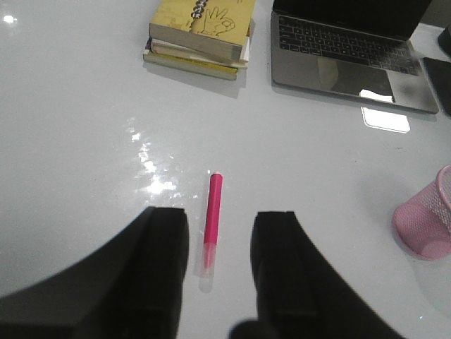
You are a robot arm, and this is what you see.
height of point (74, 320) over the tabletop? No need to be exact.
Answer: It's 320 millimeters up.
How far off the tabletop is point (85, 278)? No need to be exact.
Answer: It's 306 millimeters up.
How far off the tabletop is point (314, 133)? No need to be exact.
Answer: It's 0 millimeters up.
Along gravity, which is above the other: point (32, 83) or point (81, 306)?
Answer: It's point (81, 306).
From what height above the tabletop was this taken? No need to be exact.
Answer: It's 386 millimeters up.
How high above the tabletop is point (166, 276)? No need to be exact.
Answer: Its height is 298 millimeters.
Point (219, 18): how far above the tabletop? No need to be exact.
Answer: Its height is 67 millimeters.
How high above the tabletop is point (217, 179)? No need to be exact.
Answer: Its height is 15 millimeters.
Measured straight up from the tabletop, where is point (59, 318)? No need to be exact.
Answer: It's 319 millimeters up.
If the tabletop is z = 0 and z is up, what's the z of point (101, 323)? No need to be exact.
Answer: Its height is 310 millimeters.
